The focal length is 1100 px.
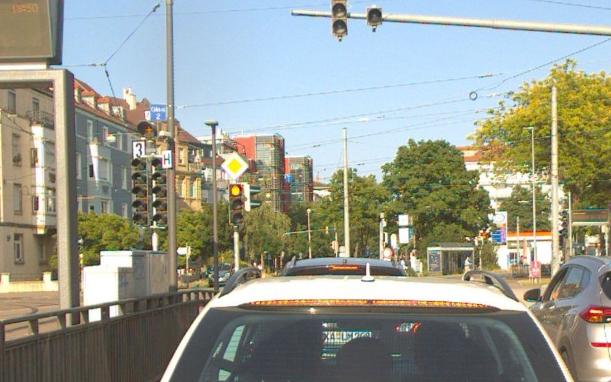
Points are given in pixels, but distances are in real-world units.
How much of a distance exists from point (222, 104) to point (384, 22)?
4.82 meters

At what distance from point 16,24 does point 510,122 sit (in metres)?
62.8

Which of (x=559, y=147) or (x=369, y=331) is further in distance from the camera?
(x=559, y=147)

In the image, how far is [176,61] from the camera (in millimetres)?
14077

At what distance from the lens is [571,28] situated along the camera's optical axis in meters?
19.2

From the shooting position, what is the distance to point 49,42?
28.4ft

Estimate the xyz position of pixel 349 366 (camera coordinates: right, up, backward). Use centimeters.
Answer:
(13, -51, -337)

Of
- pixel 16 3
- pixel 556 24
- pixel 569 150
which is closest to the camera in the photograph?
pixel 16 3

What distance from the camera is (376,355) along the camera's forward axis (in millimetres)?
3357

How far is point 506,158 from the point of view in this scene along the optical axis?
230 feet

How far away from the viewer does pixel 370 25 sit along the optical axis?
1912 centimetres

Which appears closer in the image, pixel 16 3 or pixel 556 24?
pixel 16 3

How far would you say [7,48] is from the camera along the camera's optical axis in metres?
8.65

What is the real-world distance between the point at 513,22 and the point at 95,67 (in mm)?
9743

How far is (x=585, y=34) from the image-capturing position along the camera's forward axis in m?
19.1

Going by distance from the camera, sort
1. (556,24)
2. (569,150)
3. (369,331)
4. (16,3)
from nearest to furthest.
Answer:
(369,331), (16,3), (556,24), (569,150)

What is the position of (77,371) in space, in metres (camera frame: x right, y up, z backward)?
(-1.67, -1.26, -8.14)

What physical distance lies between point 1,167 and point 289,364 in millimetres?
76850

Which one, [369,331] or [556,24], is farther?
[556,24]

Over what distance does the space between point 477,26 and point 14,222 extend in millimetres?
64450

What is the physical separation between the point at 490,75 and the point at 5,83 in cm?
2301

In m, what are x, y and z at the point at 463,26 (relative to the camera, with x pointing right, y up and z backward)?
(2.75, 2.74, -19.33)

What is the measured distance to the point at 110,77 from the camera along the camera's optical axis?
1008 inches
